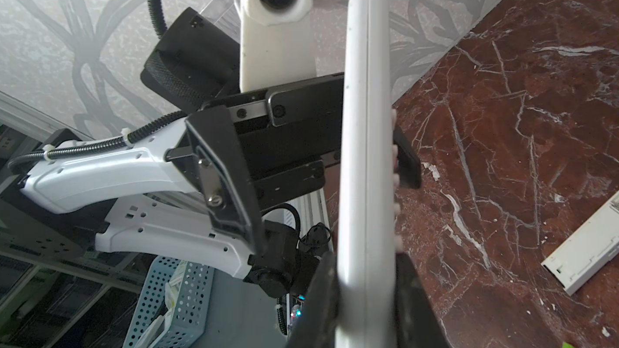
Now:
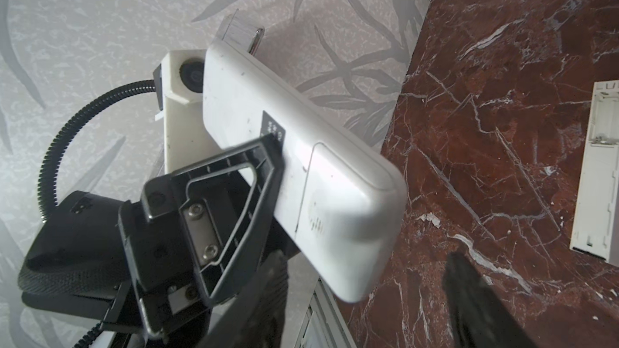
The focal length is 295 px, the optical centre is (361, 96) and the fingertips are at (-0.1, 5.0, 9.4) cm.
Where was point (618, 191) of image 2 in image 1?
[608, 251]
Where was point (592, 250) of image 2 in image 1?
[557, 275]
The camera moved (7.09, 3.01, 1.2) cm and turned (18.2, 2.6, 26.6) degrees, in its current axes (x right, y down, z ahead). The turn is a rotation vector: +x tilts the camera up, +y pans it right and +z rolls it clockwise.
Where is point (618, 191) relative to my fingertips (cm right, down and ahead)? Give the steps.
Same point in image 1: (608, 251)
Lens distortion: small, but non-square pixels can throw off triangulation
Depth by eye ≈ 24.6 cm
Right of the camera ≈ 21.5 cm
Down from the camera ≈ 7.4 cm
From the fingertips = (right, down, depth) - fingertips = (21.5, 7.4, 24.6) - (-0.1, 5.0, 9.4) = (21.6, 2.4, 15.2) cm
Between the fingers? no
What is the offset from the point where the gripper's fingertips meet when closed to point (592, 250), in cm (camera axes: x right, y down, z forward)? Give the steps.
Same point in image 1: (557, 275)
Lens distortion: small, but non-square pixels can throw off triangulation
Depth by eye ≈ 24.5 cm
Right of the camera ≈ 19.2 cm
Down from the camera ≈ 12.0 cm
From the fingertips = (right, down, depth) - fingertips = (19.2, 12.0, 24.5) - (-0.1, 5.0, 9.4) = (19.3, 7.0, 15.1) cm
Between the fingers? no
